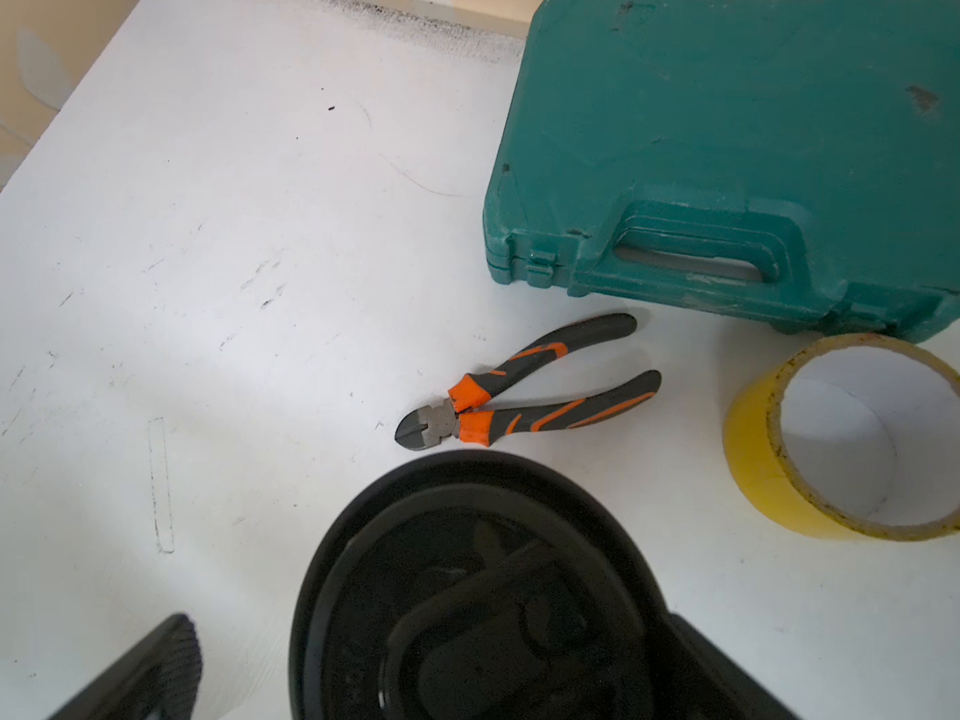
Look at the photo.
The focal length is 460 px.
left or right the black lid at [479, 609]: right
